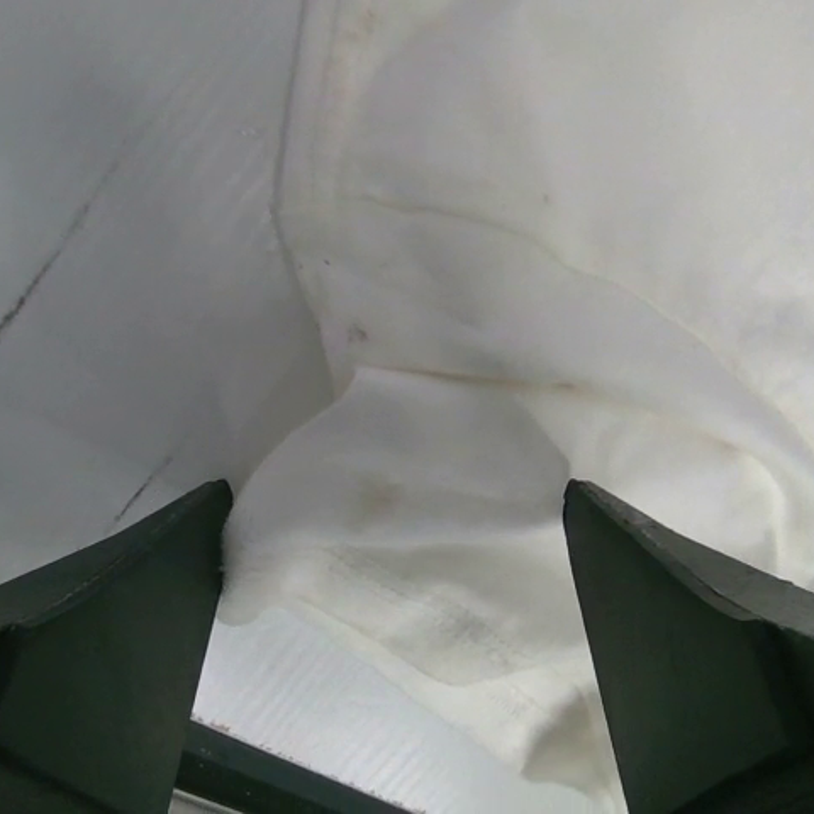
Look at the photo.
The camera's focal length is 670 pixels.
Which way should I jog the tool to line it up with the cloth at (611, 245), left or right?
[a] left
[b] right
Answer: b
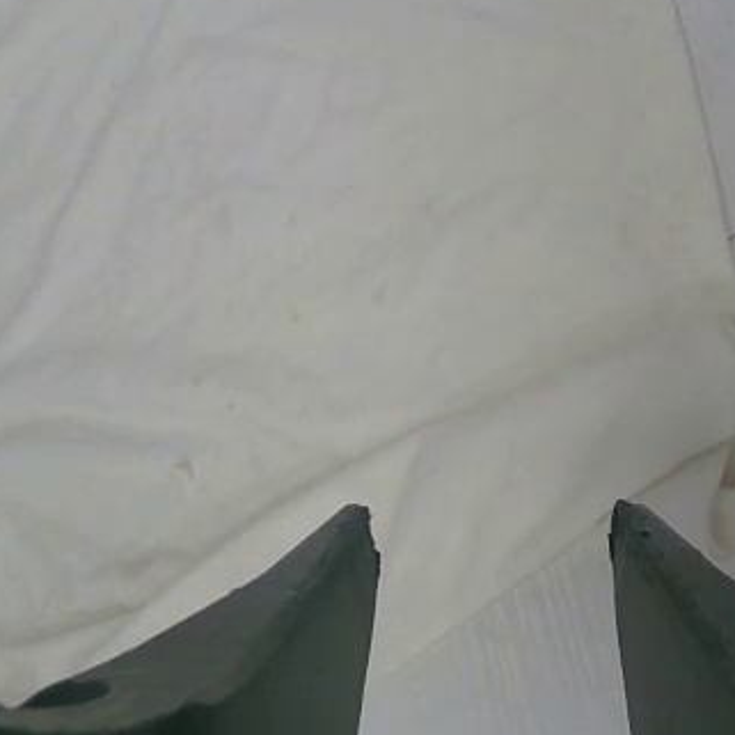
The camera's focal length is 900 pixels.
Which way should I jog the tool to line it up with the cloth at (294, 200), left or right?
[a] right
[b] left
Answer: b
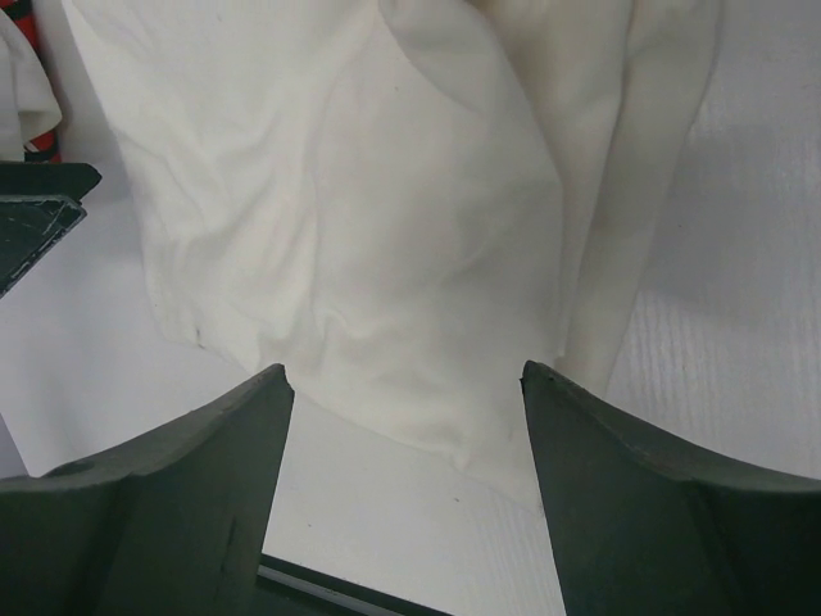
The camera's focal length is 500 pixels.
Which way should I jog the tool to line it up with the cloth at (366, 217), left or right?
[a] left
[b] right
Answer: a
